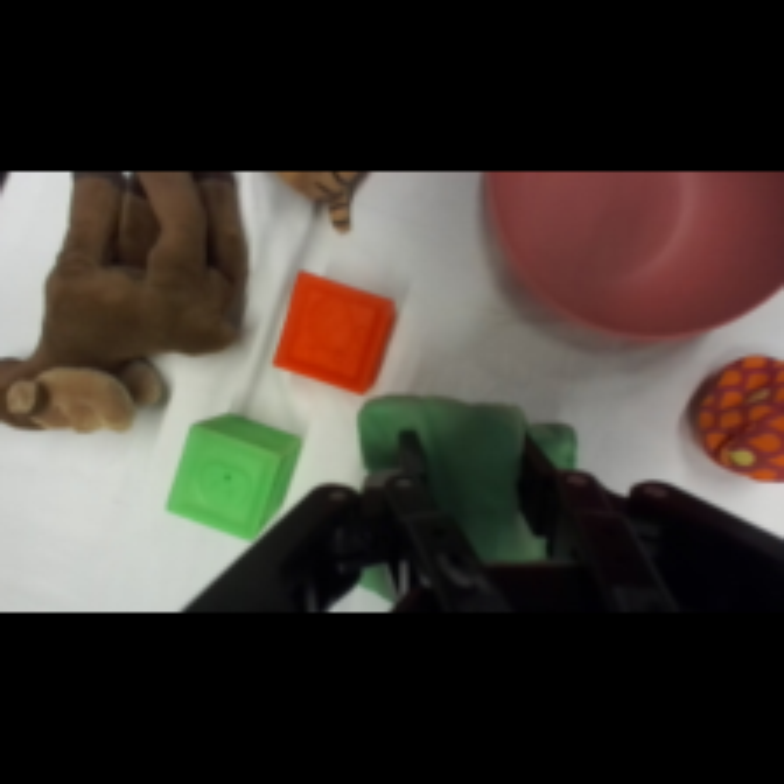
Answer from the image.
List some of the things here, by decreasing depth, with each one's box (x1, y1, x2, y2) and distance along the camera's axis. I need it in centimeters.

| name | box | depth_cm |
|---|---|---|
| red bowl | [486, 172, 784, 340] | 27.3 |
| green block | [168, 416, 301, 539] | 25.2 |
| orange patterned ball | [696, 357, 784, 483] | 25.0 |
| red orange block | [273, 273, 396, 396] | 24.1 |
| brown stuffed animal | [0, 172, 248, 434] | 23.8 |

